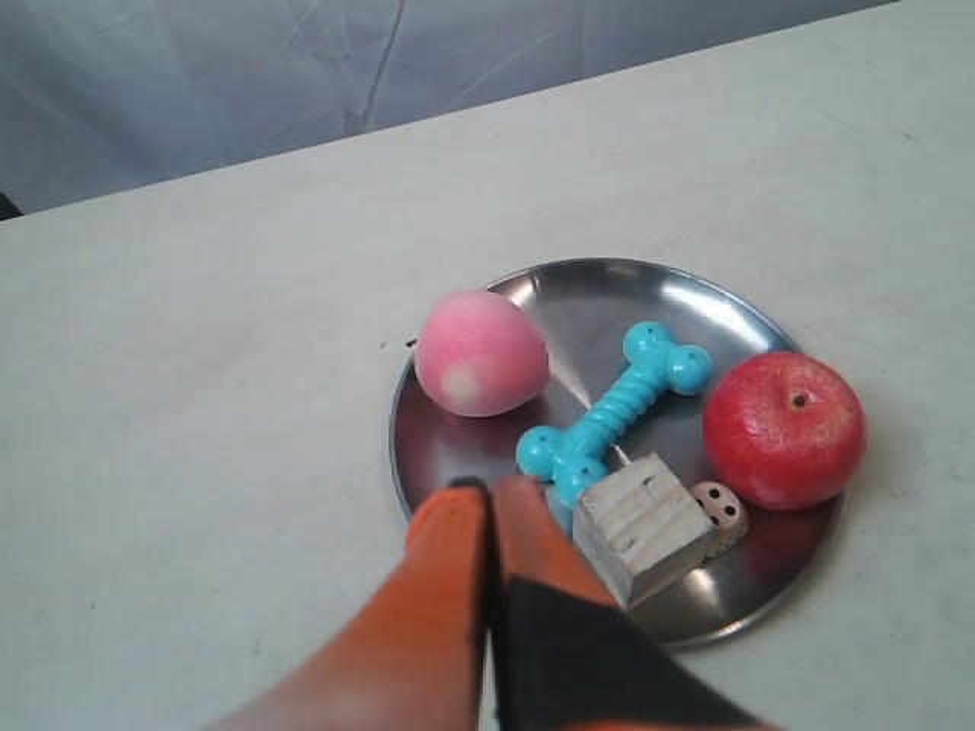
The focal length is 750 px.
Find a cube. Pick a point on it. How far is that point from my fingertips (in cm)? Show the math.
Where the fingertips would meet: at (495, 531), depth ≈ 12.0 cm
Cube: at (643, 527), depth ≈ 36.4 cm
Forward = object depth - fingertip depth = 36.4 - 12.0 = 24.4 cm
Right of the fingertips ≈ 7.5 cm
Down from the fingertips ≈ 6.3 cm
Distance = √(forward² + right² + down²) = √(24.4² + 7.5² + 6.3²) = 26.3 cm
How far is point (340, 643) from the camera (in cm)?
7.3
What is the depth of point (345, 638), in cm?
7.3
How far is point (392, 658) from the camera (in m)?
0.069
